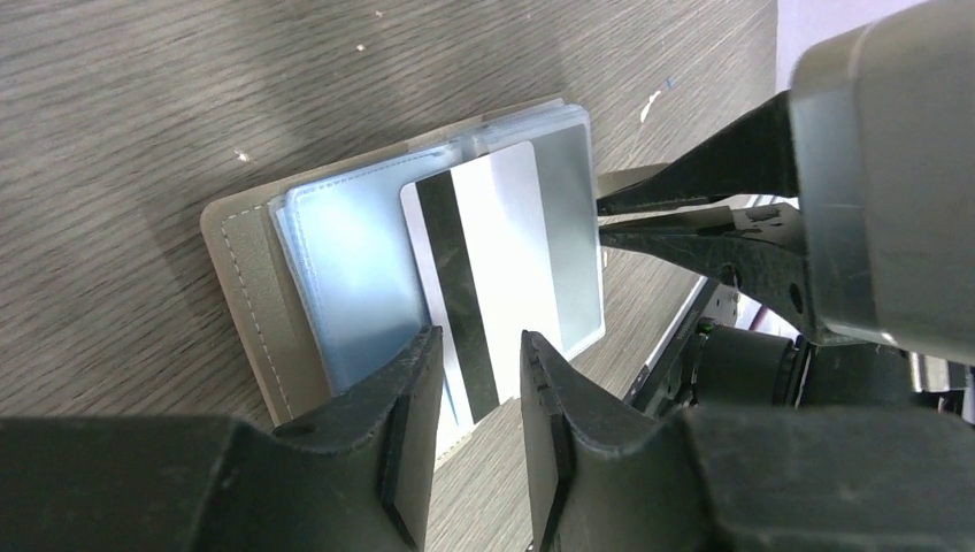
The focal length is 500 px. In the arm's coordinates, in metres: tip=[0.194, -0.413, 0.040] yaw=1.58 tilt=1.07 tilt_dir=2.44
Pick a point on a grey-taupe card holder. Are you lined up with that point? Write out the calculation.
Grey-taupe card holder: at (247, 288)
Spot straight below the gripper: (462, 334)
Offset right in the picture ≈ -0.059 m
Offset up in the picture ≈ 0.021 m
Picture right, in the arm's axes = (cos(yaw), sin(yaw)) = (cos(1.58), sin(1.58)) = (-0.009, 1.000)
Picture up, in the arm's axes = (-sin(yaw), cos(yaw)) = (-1.000, -0.009)
Move = offset right * picture right + offset up * picture up = -0.059 * (-0.009, 1.000) + 0.021 * (-1.000, -0.009) = (-0.020, -0.059) m
New position = tip + move = (0.194, -0.413) + (-0.020, -0.059) = (0.174, -0.472) m
Length of the move = sqrt((-0.020)^2 + (-0.059)^2) = 0.062 m
Lined up (within 0.02 m)? 0.062 >= 0.02, so no
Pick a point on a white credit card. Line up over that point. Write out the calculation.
White credit card: at (484, 254)
Spot straight below the gripper: (462, 334)
Offset right in the picture ≈ 0.008 m
Offset up in the picture ≈ 0.025 m
Picture right, in the arm's axes = (cos(yaw), sin(yaw)) = (cos(1.58), sin(1.58)) = (-0.009, 1.000)
Picture up, in the arm's axes = (-sin(yaw), cos(yaw)) = (-1.000, -0.009)
Move = offset right * picture right + offset up * picture up = 0.008 * (-0.009, 1.000) + 0.025 * (-1.000, -0.009) = (-0.025, 0.008) m
New position = tip + move = (0.194, -0.413) + (-0.025, 0.008) = (0.169, -0.405) m
Length of the move = sqrt((-0.025)^2 + 0.008^2) = 0.026 m
Already lined up (within 0.02 m)? 0.026 >= 0.02, so no
